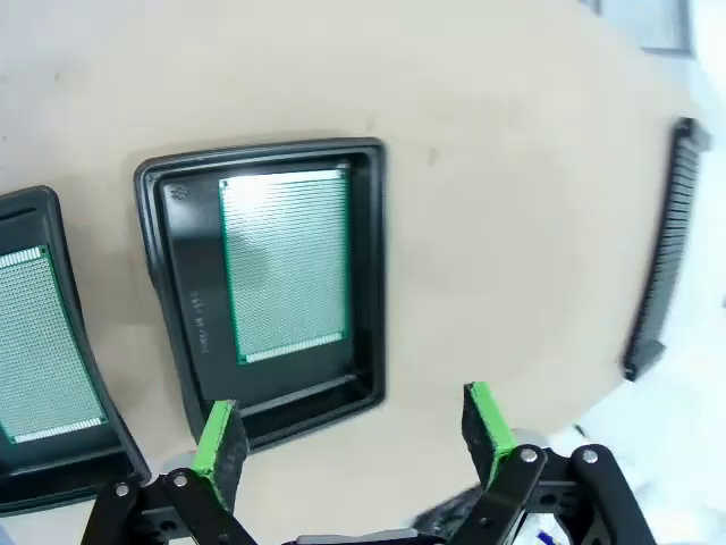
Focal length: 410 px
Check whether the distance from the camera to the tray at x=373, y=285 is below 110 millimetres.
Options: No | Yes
No

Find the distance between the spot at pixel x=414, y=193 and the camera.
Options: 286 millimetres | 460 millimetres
286 millimetres

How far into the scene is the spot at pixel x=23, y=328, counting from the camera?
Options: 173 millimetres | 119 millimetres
173 millimetres

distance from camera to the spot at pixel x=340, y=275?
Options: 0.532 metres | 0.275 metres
0.275 metres

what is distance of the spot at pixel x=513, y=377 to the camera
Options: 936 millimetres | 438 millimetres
438 millimetres

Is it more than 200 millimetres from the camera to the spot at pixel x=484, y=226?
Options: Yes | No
Yes

